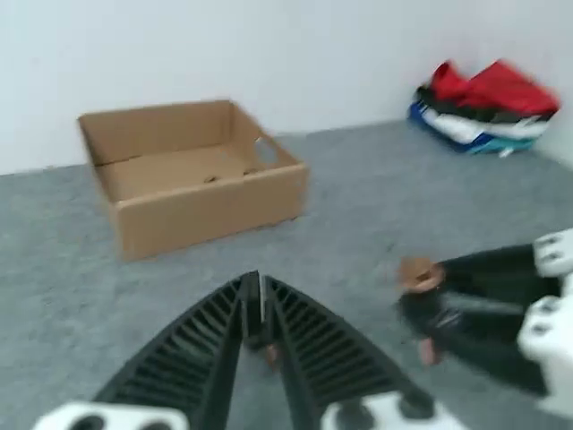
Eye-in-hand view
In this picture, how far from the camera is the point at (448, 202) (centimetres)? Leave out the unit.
51.4

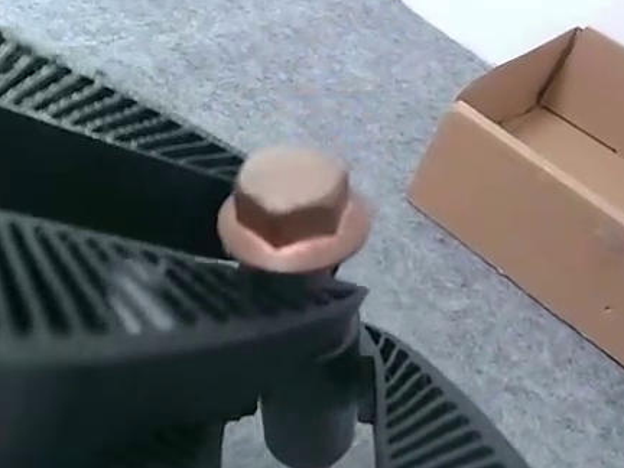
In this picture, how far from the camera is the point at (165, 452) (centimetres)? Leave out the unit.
9.2

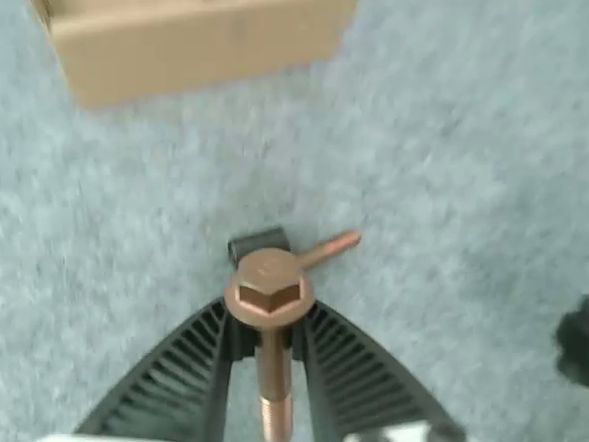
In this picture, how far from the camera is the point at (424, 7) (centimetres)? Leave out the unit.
39.5

